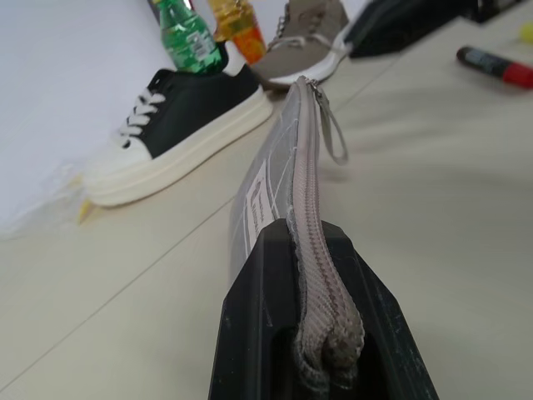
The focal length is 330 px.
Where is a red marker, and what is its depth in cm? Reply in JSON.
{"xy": [497, 67], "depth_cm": 32.0}
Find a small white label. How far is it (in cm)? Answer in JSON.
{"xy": [260, 204], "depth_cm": 13.7}
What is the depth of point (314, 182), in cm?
9.0
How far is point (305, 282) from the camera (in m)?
0.064
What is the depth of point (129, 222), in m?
0.365
